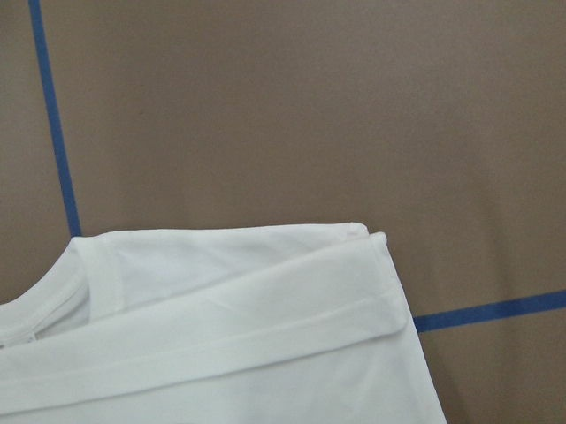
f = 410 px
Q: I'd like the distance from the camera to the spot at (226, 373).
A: 27.3cm
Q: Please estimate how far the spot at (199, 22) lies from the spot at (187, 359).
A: 23.8cm
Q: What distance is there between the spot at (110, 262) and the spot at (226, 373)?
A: 11.5cm
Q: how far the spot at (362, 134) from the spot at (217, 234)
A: 11.8cm
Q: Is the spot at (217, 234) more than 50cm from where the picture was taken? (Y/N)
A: N
